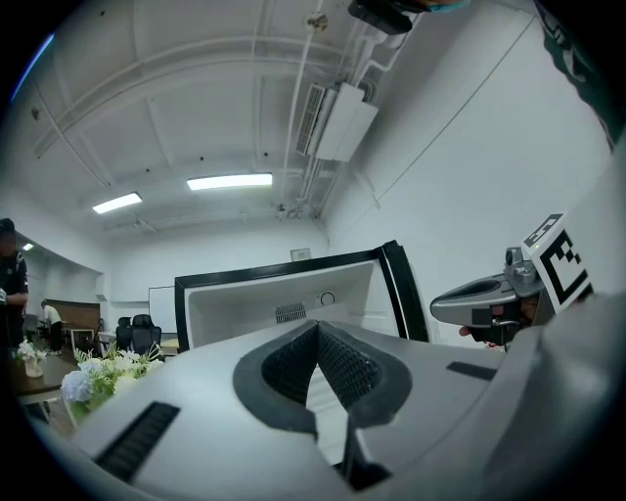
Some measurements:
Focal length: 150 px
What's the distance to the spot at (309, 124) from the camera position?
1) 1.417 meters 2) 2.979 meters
1
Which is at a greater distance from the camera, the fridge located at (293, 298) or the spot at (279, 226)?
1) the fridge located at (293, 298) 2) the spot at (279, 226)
2
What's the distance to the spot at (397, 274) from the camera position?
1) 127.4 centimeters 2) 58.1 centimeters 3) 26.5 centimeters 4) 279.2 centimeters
3
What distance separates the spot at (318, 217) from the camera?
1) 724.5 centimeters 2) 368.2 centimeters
2
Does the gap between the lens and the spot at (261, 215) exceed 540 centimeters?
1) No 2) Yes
1
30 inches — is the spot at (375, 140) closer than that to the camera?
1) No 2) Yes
1
